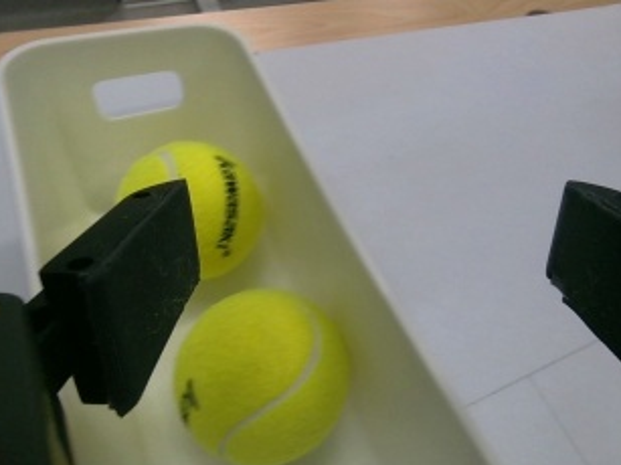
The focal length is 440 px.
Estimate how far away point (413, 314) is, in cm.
24.0
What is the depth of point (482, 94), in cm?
36.4
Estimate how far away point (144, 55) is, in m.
0.205
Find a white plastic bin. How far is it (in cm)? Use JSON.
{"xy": [43, 94], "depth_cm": 19.6}
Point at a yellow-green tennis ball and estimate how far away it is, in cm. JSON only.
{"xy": [261, 373], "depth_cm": 14.8}
